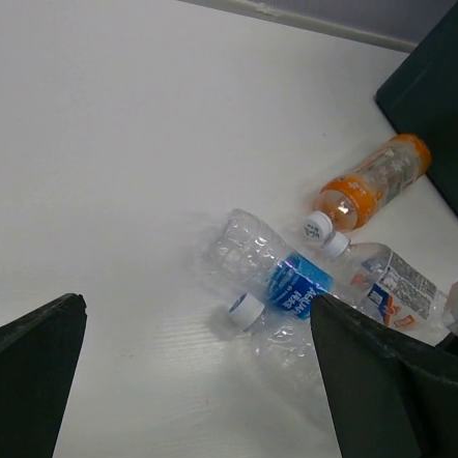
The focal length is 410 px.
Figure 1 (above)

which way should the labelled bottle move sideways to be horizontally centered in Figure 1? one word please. Left.
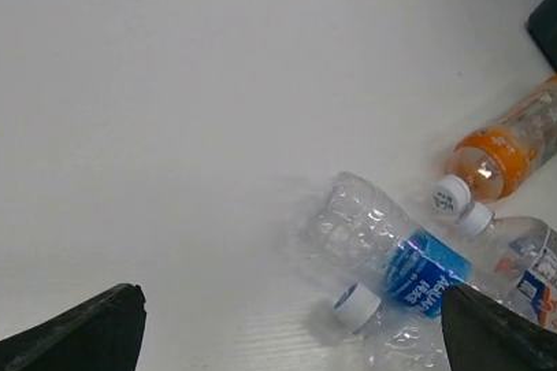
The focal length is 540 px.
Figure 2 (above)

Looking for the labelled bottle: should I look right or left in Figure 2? Right.
